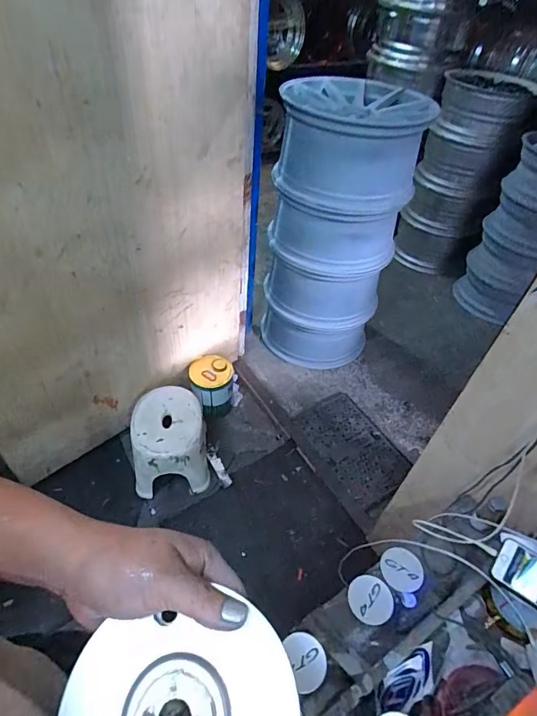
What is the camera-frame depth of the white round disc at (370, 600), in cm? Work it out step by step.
Edges: (370, 574), (370, 626)
Physical size across the view: about 8.8 cm
Size in the image = 626 - 574 = 52 px
Focal length: about 420 px
Distance = focal length * physical size / size in the image = 420 * 8.8 / 52 = 71.1 cm
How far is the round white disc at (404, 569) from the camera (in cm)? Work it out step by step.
Edges: (401, 546), (401, 593)
Physical size across the view: about 8.4 cm
Size in the image = 593 - 546 = 47 px
Distance = focal length * physical size / size in the image = 420 * 8.4 / 47 = 75.1 cm
